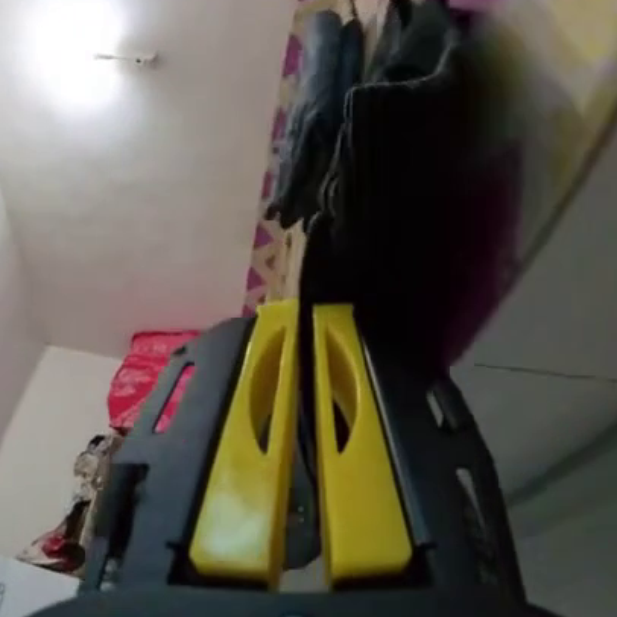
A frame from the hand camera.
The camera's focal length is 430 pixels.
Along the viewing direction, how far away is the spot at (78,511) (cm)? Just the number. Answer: 311.1
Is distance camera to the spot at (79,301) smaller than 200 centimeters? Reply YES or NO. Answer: NO
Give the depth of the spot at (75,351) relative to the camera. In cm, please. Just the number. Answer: 425.1
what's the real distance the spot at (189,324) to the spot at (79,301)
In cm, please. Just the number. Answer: 109.1
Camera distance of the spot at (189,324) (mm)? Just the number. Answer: 3840
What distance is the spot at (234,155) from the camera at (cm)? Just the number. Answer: 267.8
